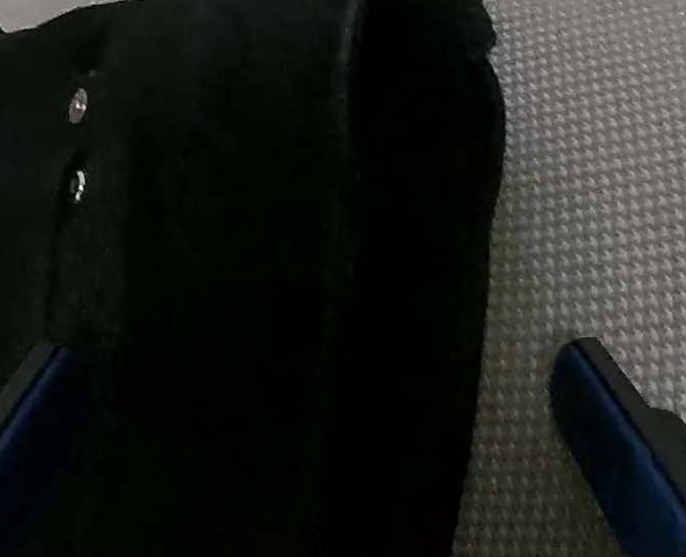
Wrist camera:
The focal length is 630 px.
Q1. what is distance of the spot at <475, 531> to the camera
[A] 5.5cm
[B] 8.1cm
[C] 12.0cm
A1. C

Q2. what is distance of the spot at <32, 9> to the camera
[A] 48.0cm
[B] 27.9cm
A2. B

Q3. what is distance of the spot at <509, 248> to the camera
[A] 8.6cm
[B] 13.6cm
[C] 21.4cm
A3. B

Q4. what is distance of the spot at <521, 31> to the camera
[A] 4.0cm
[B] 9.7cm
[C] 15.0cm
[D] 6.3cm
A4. C

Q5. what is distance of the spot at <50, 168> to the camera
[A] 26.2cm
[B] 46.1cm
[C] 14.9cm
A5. C

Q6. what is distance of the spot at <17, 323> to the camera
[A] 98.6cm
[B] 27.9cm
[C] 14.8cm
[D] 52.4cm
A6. C

